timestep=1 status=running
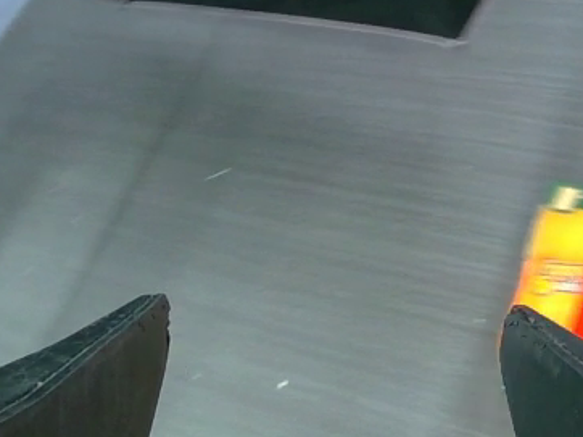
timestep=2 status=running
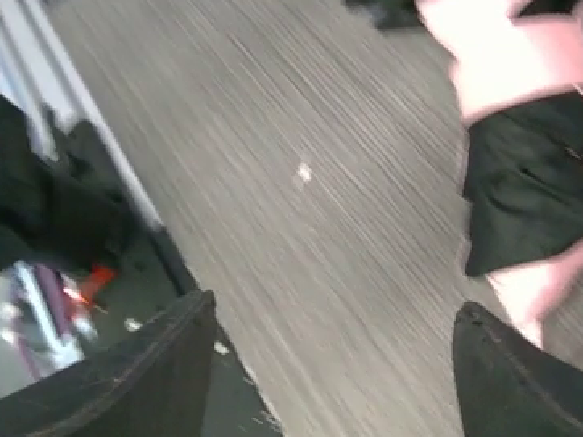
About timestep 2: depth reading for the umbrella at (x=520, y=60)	25.6 centimetres.
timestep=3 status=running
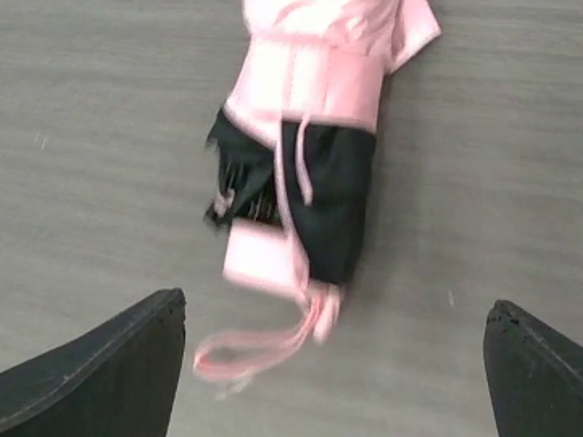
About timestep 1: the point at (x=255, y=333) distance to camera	56.2 centimetres.
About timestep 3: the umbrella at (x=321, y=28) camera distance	25.8 centimetres.
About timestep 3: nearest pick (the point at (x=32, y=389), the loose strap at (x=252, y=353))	The point at (x=32, y=389).
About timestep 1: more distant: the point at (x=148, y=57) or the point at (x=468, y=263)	The point at (x=148, y=57).
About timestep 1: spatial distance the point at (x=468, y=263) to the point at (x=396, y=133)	15.9 centimetres.
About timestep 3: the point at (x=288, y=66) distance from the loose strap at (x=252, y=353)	13.6 centimetres.
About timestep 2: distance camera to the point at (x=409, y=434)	31.5 centimetres.
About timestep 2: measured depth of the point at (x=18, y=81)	57.5 centimetres.
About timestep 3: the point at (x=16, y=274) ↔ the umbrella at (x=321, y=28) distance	22.2 centimetres.
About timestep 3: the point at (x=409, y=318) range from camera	28.1 centimetres.
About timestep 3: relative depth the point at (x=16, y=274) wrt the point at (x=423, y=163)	7.5 centimetres.
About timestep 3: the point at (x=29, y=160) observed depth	36.5 centimetres.
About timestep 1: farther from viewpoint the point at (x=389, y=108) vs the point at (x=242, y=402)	The point at (x=389, y=108).
